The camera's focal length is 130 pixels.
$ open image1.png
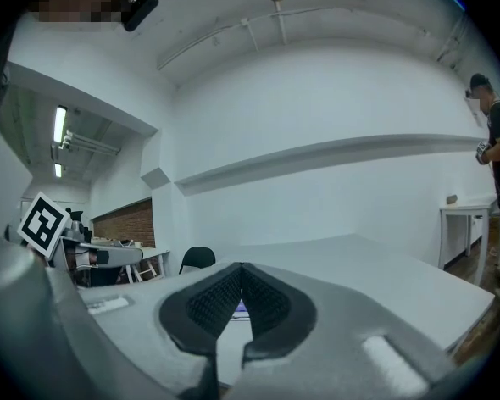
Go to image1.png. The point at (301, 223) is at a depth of 961 millimetres.
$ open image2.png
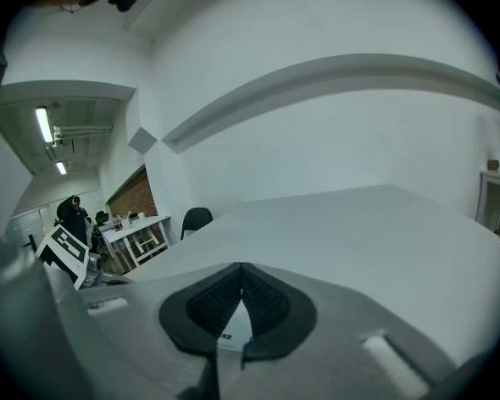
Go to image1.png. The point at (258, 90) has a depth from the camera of 997 millimetres.
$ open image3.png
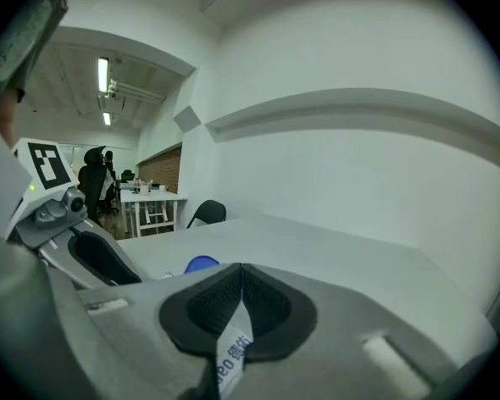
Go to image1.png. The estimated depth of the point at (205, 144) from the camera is 1118 millimetres.
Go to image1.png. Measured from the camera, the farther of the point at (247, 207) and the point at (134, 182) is the point at (134, 182).
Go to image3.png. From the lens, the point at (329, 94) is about 480 millimetres away.
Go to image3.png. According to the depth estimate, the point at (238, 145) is 985 millimetres from the camera.
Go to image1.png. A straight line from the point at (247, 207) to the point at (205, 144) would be 716 millimetres long.
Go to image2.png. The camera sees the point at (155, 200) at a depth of 1180 millimetres.
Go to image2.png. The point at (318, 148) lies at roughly 652 millimetres from the camera.
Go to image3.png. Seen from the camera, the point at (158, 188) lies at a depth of 1746 millimetres.
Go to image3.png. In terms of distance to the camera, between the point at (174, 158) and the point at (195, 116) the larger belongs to the point at (174, 158).
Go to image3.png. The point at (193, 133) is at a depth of 1099 millimetres.
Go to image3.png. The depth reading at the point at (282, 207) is 795 millimetres.
